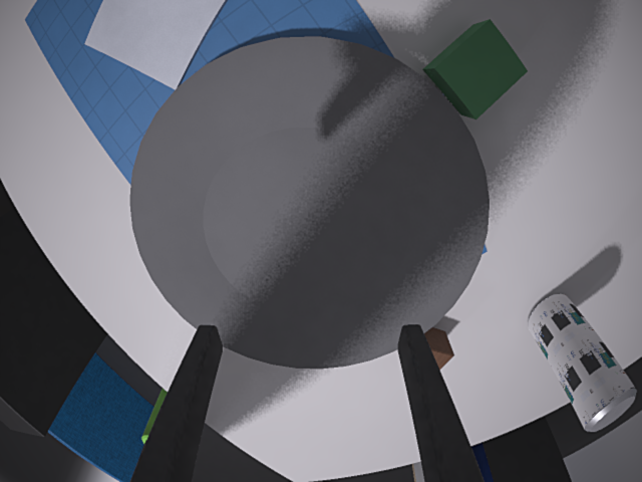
Operator: Of point [121, 446] and point [353, 163], which sits deeper in the scene?
Options: point [353, 163] | point [121, 446]
Robot: point [121, 446]
Operator: how far away is the tile at [153, 34] from the camera in this shot
Options: 6.0 inches | 18.3 inches | 10.5 inches | 32.0 inches
Robot: 6.0 inches
Operator: The can at [581, 363] closer than 20 inches to the lens?
Options: Yes | No
Robot: Yes
Operator: Which one is farther, camera-wise: the block at [475, 69] or the plate at [309, 202]?
Options: the block | the plate
Robot: the plate
Operator: How far does the camera sit from point [117, 18]?
Options: 11.6 inches | 5.7 inches | 48.2 inches | 23.6 inches
Robot: 5.7 inches
Operator: is point [54, 141] closer than 5 inches to the camera
Options: Yes | No
Robot: No
